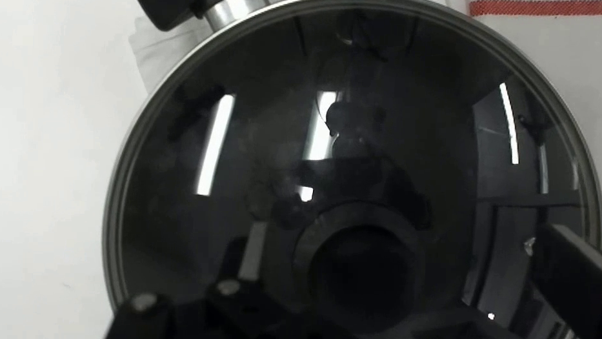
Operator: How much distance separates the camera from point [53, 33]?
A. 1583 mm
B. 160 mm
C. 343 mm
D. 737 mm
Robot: C. 343 mm
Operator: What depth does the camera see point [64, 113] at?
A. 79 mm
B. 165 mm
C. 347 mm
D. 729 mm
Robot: C. 347 mm
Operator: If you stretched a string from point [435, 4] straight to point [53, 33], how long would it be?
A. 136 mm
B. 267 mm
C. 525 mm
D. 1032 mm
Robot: B. 267 mm
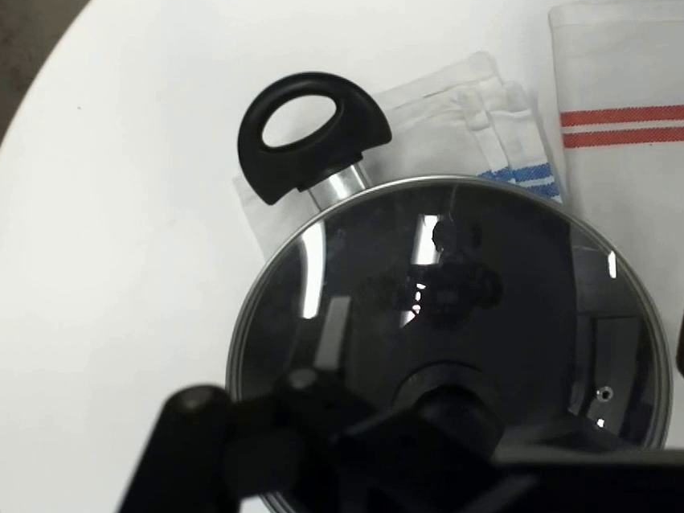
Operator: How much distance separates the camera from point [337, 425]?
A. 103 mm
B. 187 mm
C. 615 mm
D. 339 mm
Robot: A. 103 mm
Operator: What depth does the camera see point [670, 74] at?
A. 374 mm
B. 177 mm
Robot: A. 374 mm
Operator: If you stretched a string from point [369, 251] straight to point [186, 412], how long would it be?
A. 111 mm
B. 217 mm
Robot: B. 217 mm
